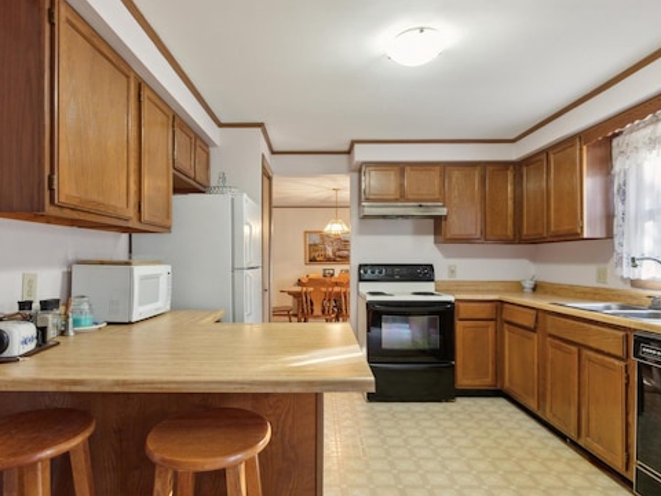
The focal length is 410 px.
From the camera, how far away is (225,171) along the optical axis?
328 cm

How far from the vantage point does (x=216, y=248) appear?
2.52 m

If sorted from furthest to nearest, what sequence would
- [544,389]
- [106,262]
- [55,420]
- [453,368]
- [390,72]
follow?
[453,368] > [544,389] > [390,72] > [106,262] > [55,420]

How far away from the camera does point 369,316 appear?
340 cm

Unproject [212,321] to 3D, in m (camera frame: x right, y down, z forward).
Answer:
(-0.63, 0.39, 2.11)

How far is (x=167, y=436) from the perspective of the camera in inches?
43.4

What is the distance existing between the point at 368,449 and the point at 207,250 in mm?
1588

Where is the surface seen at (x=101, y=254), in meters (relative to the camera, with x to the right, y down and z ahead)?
(-1.25, 0.03, 2.14)

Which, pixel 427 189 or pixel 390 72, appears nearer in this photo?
pixel 390 72

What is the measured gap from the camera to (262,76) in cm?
244

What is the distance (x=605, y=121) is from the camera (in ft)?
9.06

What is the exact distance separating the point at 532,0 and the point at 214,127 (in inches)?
87.8

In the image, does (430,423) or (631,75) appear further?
(430,423)

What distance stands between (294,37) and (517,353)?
9.08 feet

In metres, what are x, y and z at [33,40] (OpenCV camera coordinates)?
(-0.98, -0.68, 1.30)

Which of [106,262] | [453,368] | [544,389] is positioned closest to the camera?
[106,262]

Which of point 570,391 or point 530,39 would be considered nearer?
point 530,39

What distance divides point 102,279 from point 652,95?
3055 millimetres

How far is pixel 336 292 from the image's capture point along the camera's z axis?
630cm

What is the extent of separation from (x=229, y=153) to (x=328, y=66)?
50.6 inches

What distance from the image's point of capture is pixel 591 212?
2.98 meters

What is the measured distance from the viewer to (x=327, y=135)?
3623 mm

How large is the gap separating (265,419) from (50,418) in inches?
25.1
